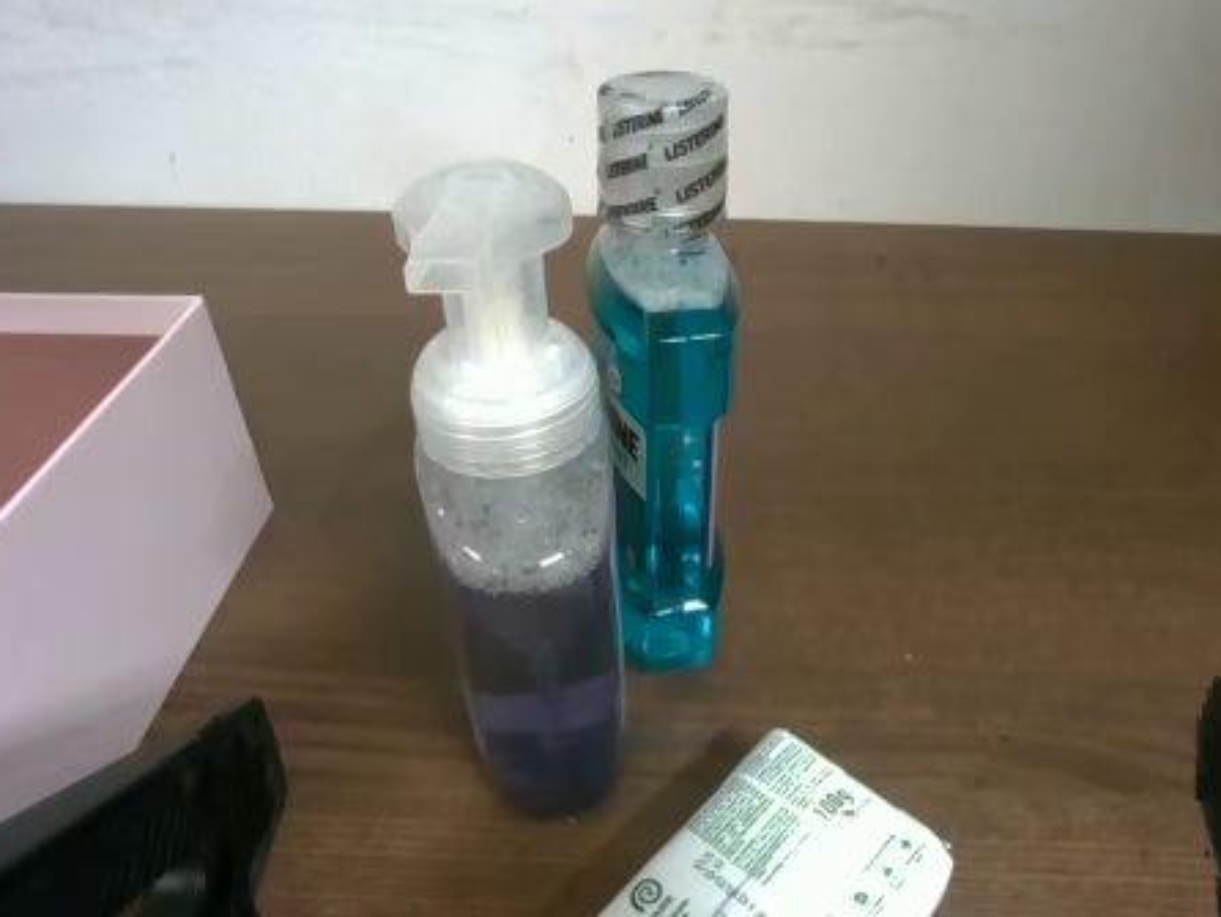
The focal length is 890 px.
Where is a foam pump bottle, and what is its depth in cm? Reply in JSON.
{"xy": [507, 409], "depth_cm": 18.2}
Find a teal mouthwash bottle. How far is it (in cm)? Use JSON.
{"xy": [661, 264], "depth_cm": 21.4}
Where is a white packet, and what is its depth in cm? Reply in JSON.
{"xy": [795, 847], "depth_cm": 20.7}
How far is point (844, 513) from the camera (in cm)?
35.5
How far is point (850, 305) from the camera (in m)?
0.503
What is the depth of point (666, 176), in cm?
20.8
